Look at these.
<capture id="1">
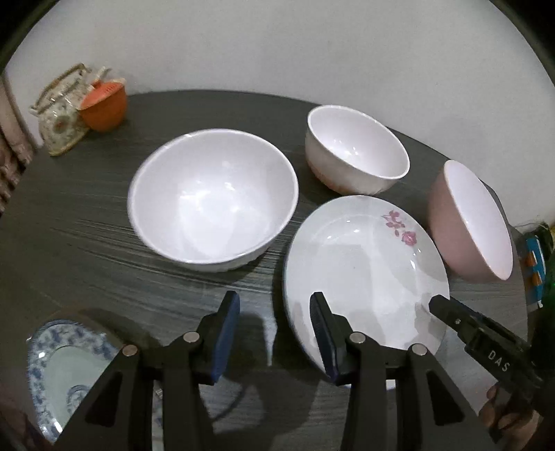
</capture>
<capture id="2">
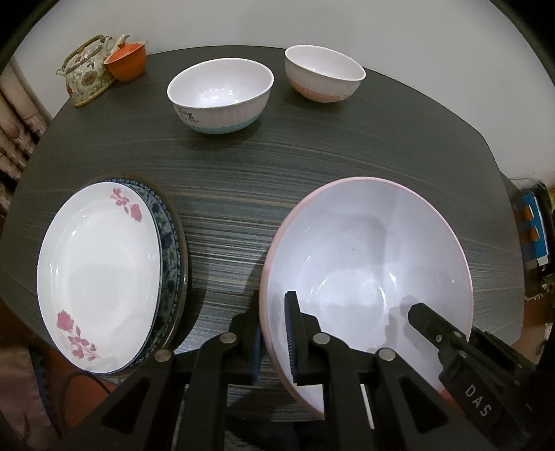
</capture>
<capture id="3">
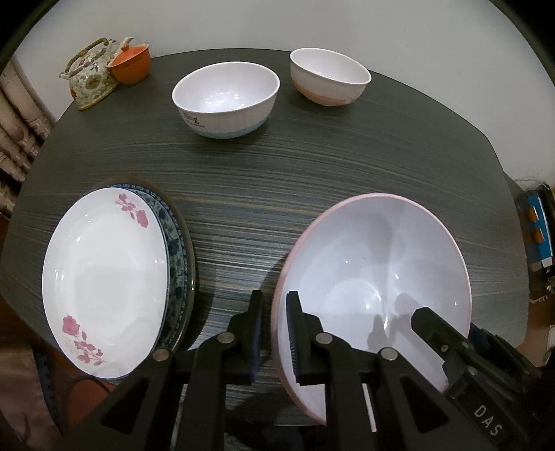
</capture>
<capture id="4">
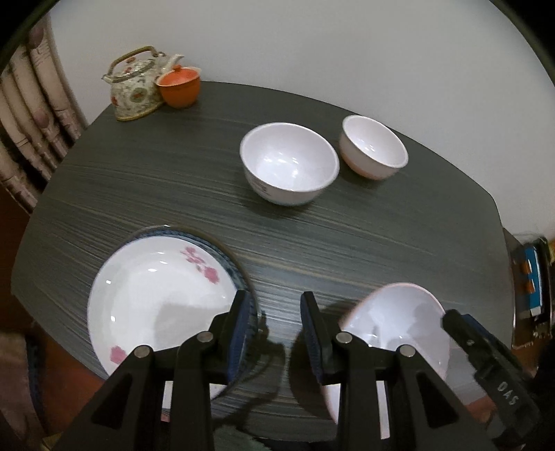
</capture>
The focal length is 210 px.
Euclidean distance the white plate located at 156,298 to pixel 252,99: 384mm
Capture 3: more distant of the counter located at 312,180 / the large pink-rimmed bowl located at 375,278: the counter
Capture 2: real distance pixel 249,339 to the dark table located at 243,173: 163mm
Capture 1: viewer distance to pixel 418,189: 249mm
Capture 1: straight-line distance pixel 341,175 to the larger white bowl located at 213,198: 110mm
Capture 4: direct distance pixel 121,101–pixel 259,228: 364mm
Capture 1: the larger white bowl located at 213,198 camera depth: 178mm
